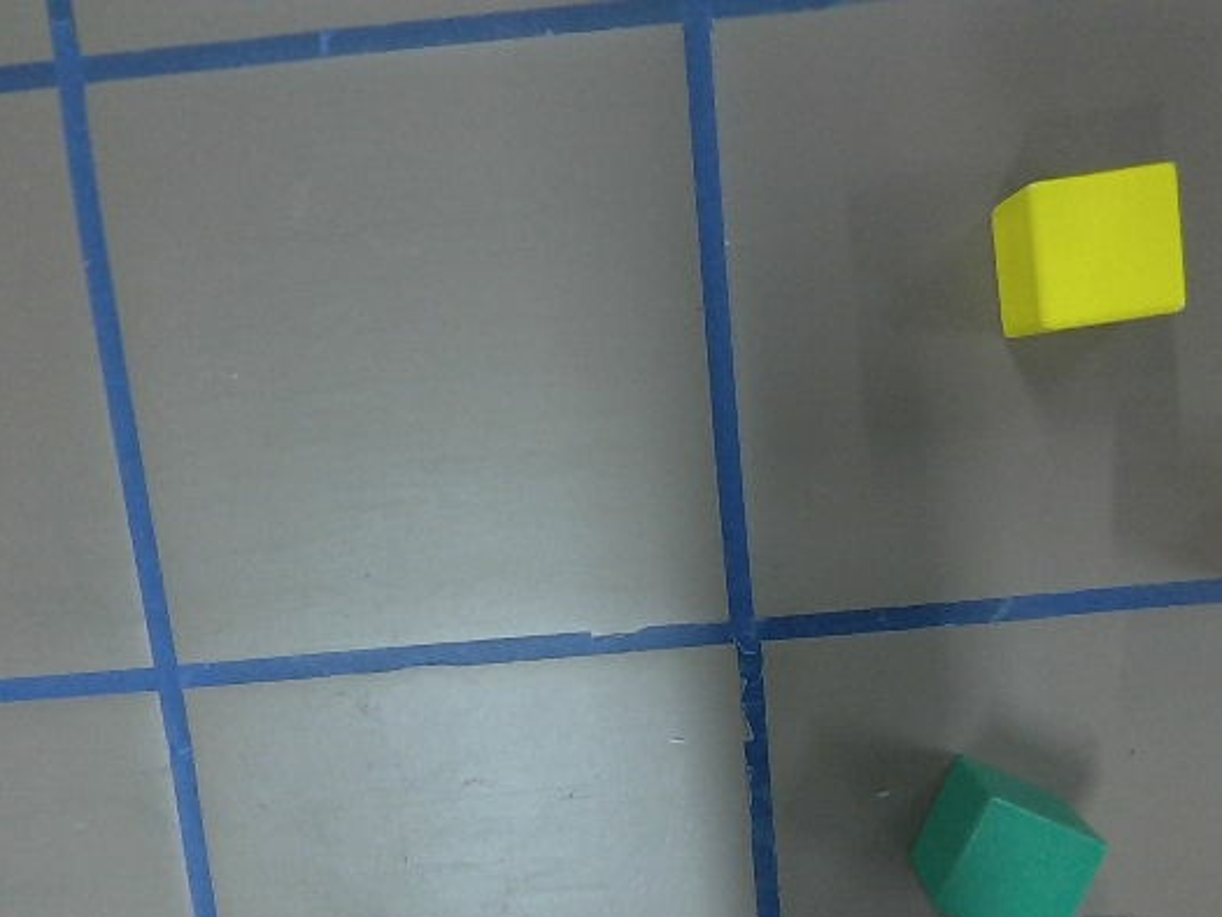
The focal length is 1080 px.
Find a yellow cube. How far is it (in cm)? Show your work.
Location: (1090, 254)
Edge pixels: (1078, 177), (1101, 322)
Size in the image = √((1101 - 1078)² + (322 - 177)²) = 147 px
Real size ≈ 4.9 cm
Depth = focal length · real size / size in the image = 1080 · 4.9 / 147 = 36.0 cm
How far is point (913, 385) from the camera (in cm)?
42.1
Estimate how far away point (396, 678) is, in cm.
44.4
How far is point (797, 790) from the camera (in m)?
0.45
